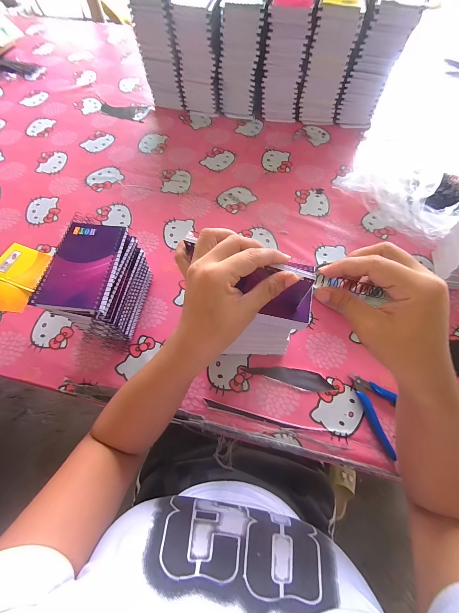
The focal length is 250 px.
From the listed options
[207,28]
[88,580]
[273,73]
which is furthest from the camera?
[273,73]

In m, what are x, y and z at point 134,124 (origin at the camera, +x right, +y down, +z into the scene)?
(-0.259, -0.496, 0.677)

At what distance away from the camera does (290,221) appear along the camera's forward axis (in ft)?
1.757

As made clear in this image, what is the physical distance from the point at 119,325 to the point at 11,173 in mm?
549

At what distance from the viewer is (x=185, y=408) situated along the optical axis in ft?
1.261

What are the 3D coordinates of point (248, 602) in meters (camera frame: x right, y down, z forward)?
(0.013, 0.202, 0.169)

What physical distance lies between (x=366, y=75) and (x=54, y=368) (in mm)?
891

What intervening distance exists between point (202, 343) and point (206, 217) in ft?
1.316

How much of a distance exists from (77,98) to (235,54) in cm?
48.3

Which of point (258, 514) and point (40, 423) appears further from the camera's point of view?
point (40, 423)

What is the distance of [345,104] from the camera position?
0.630 m

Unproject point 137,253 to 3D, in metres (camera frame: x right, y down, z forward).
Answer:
(-0.145, -0.084, 0.392)

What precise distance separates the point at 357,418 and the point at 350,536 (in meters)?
0.934

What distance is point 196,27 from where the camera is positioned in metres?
0.539

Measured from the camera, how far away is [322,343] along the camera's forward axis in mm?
428

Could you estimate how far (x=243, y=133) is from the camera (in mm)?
665

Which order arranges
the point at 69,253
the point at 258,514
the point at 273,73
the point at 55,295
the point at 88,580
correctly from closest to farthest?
1. the point at 88,580
2. the point at 258,514
3. the point at 55,295
4. the point at 69,253
5. the point at 273,73

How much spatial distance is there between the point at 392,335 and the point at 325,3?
26.72 inches

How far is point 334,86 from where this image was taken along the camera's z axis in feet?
1.943

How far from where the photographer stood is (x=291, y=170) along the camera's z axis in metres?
0.603

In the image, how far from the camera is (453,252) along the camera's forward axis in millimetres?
442

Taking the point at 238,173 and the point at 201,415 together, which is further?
the point at 238,173

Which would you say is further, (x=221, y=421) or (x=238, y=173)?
(x=238, y=173)
